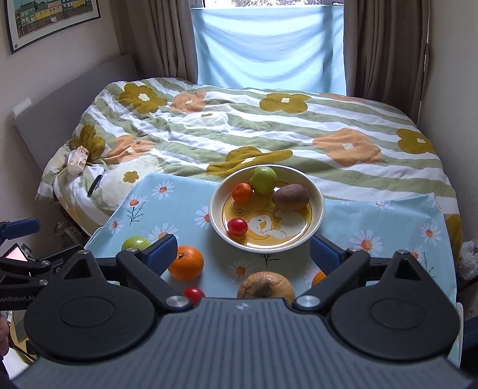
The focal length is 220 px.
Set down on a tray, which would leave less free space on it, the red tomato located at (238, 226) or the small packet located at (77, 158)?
The small packet.

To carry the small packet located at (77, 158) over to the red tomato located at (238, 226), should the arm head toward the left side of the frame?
No.

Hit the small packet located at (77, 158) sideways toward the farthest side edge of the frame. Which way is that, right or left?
Right.

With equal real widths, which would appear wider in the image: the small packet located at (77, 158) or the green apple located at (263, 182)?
The green apple.

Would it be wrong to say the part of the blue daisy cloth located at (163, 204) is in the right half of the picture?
Yes.

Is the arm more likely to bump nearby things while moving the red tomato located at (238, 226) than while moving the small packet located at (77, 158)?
No.

